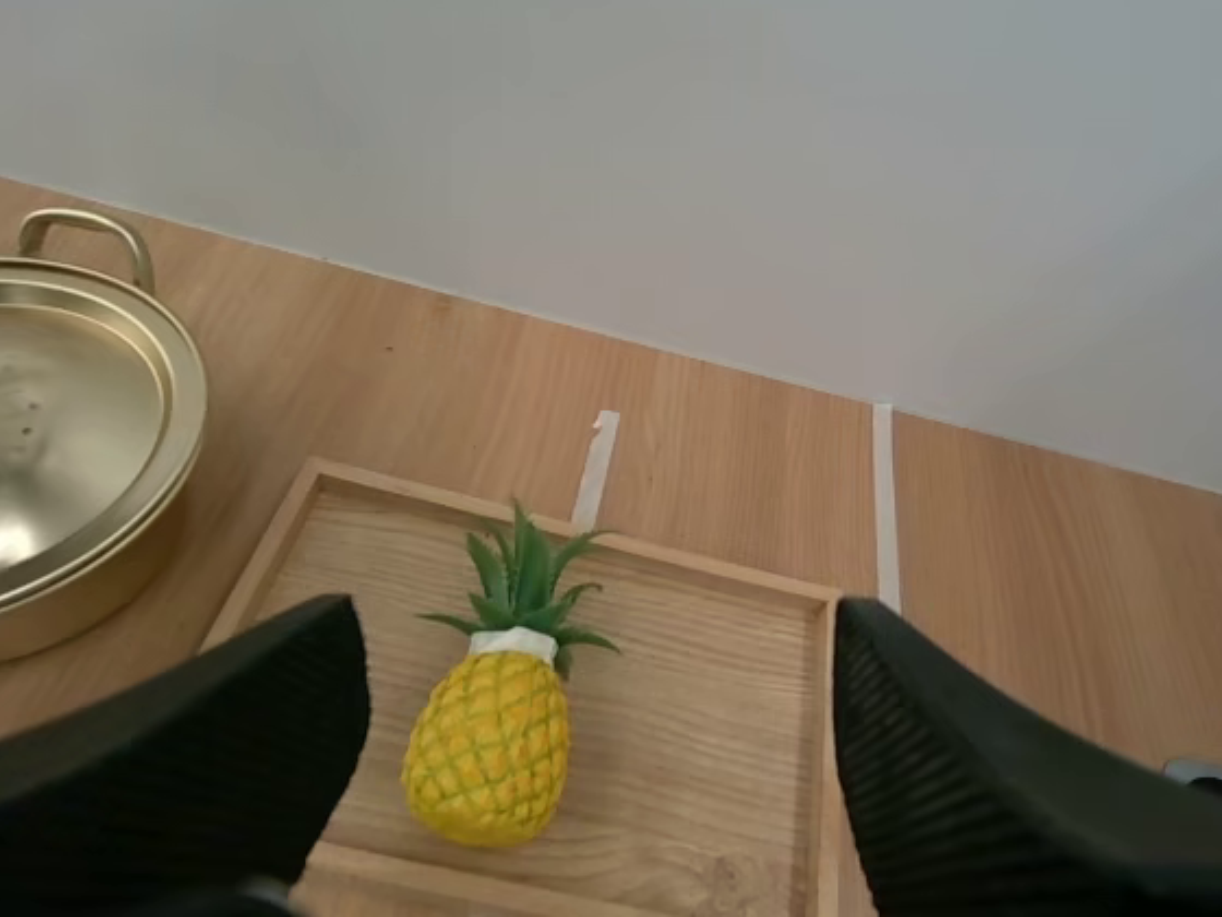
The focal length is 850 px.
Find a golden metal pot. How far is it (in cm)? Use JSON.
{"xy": [94, 365], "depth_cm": 34.1}
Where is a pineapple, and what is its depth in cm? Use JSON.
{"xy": [487, 743], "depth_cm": 28.8}
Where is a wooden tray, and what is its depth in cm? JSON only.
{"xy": [701, 798], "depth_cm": 34.9}
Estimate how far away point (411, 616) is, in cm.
36.9
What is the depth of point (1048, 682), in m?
0.432
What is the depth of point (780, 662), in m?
0.396
